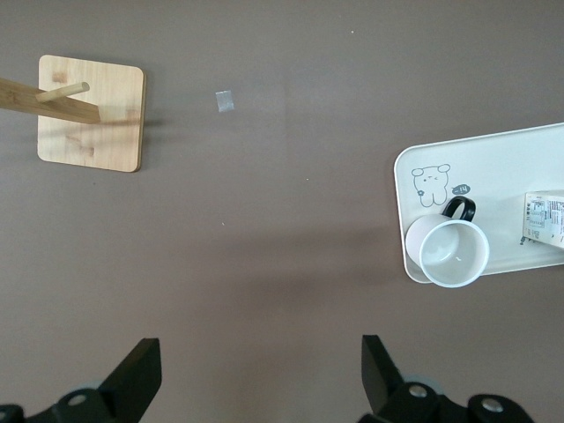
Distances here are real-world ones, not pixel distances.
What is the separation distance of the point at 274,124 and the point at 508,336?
0.519 metres

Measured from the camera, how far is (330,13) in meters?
0.500

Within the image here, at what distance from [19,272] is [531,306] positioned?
0.859m

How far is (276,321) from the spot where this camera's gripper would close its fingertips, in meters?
0.425

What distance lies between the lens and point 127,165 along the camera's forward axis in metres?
0.537

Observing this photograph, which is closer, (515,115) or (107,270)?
(515,115)

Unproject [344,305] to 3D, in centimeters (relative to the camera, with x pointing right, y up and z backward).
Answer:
(9.8, -14.9, -56.5)

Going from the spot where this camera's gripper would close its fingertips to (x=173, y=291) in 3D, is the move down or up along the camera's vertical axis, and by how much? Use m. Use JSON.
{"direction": "down", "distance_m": 0.065}

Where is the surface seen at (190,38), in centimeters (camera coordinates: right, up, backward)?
(-14.2, 26.7, -51.2)

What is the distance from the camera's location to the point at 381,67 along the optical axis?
50.9cm

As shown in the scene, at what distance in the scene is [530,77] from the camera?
50.5 cm

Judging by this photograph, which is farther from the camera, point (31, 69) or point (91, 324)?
point (91, 324)

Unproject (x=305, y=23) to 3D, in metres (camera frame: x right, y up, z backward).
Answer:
(0.031, 0.285, -0.504)

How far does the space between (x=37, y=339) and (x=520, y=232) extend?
83.2cm

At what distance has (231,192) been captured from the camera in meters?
0.544

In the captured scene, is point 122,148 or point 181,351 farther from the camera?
point 181,351

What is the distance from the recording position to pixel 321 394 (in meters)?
0.590

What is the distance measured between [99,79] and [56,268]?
319 millimetres

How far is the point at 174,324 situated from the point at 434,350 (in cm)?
44.4

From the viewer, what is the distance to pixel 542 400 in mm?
578

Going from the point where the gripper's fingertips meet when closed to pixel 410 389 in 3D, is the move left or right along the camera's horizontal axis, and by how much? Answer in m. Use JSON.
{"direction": "right", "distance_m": 0.049}

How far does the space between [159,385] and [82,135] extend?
508 millimetres

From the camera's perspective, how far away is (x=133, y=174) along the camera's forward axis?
1.790 ft

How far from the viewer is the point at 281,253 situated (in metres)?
0.556

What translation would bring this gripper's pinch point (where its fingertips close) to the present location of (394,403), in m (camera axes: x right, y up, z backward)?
(0.043, 0.007, 0.064)
